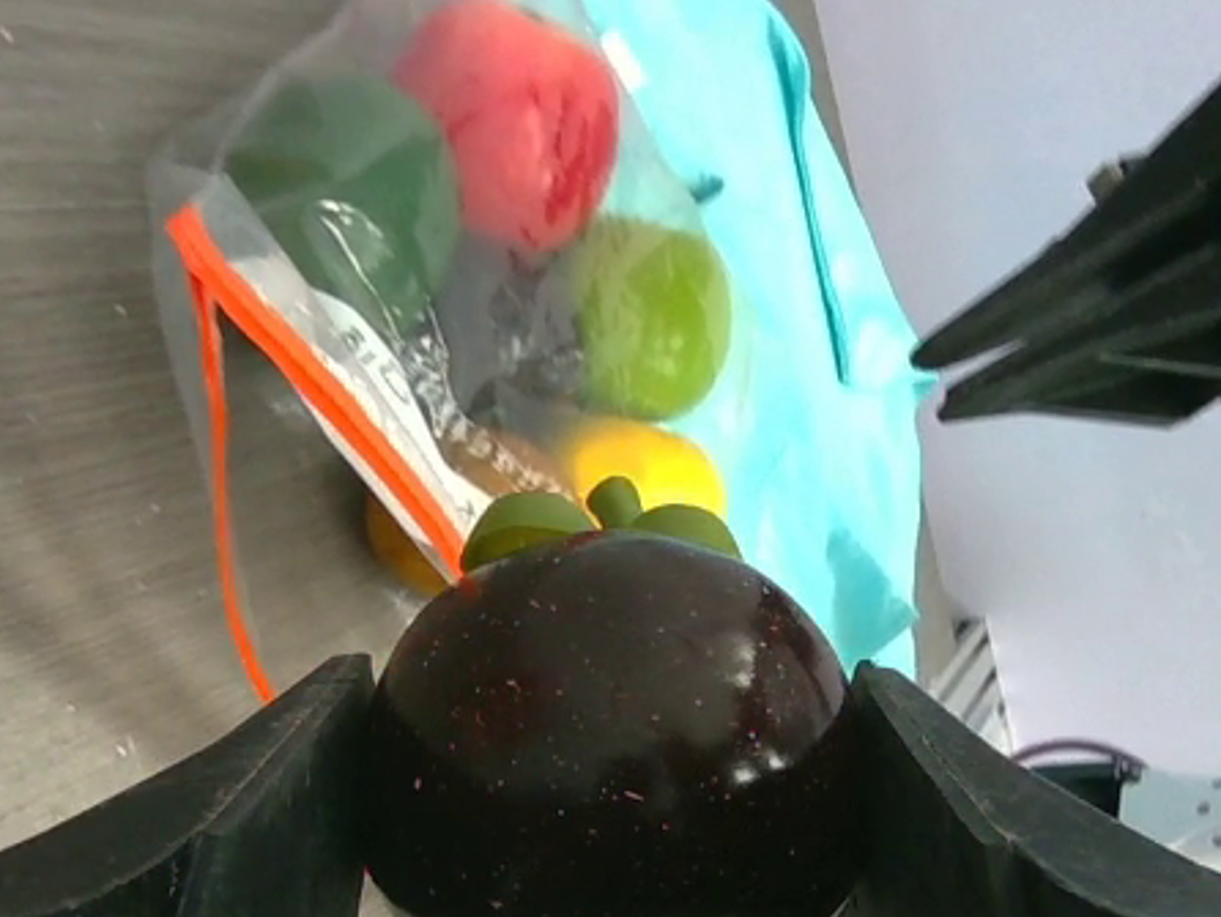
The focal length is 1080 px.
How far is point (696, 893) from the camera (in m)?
0.111
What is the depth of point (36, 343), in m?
0.262
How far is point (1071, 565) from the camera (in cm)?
80.6
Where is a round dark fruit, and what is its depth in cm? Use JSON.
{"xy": [609, 797], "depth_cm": 10.9}
